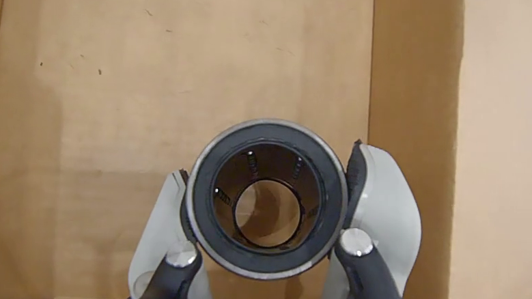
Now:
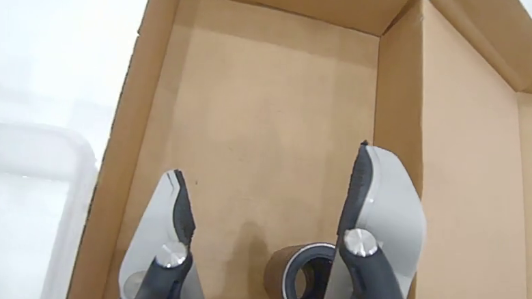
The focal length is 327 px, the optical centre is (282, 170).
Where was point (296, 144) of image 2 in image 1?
[256, 0]
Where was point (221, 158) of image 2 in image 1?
[136, 27]
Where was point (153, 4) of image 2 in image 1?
out of view
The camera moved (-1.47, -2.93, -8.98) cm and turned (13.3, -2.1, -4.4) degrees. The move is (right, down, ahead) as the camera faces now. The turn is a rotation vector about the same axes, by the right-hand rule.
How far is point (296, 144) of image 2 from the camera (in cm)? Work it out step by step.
Match in image 1: (256, 0)
Lens distortion: small
Corrected for the turn = (256, 0) rotated by (-13.3, 2.1, 4.4) degrees = (279, 87)
Parallax in y = 87 − 144 = -57 px
Pixels from centre = 87 − 170 = -83 px
Depth = (focal length × move down − pixels from centre × move ahead) / parallax = (327 × (-2.93) − (-83) × (-8.98)) / (-57) = (-958.11 − 745.34) / (-57) = -1703.45 / (-57) = 29.9 cm
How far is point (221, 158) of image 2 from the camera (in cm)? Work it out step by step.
Match in image 1: (136, 27)
Lens distortion: small
Corrected for the turn = (136, 27) rotated by (-13.3, 2.1, 4.4) degrees = (168, 103)
Parallax in y = 103 − 158 = -55 px
Pixels from centre = 103 − 170 = -67 px
Depth = (focal length × move down − pixels from centre × move ahead) / parallax = (327 × (-2.93) − (-67) × (-8.98)) / (-55) = (-958.11 − 601.66) / (-55) = -1559.77 / (-55) = 28.4 cm
